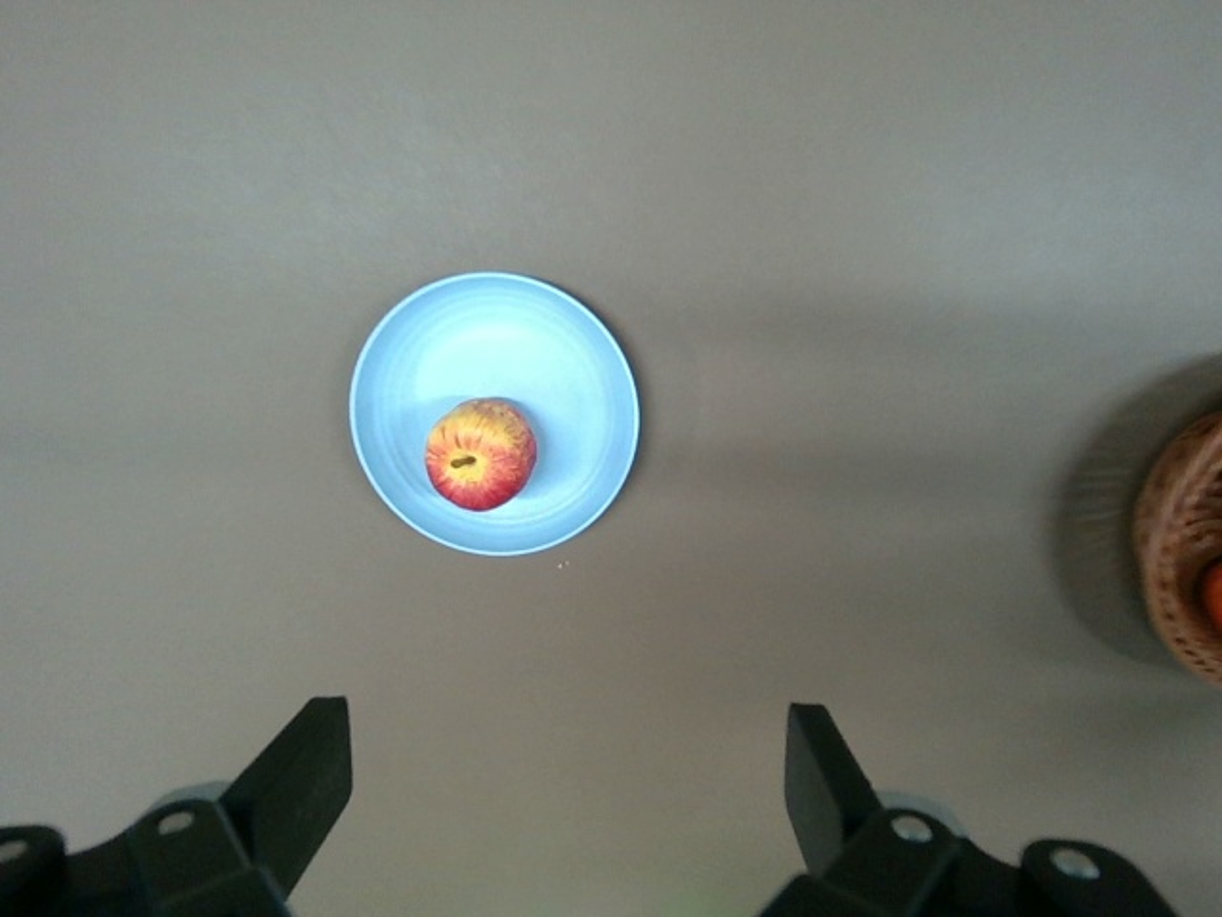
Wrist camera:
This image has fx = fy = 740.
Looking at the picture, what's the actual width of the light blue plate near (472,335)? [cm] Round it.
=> About 20cm.
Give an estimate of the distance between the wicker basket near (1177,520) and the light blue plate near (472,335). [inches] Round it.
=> That's roughly 19in.
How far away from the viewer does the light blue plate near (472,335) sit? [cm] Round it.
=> About 51cm.
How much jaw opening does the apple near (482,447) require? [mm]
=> I'd estimate 74mm.
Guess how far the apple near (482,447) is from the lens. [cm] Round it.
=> Maybe 47cm.
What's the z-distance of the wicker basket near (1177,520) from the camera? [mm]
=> It's 486mm away.
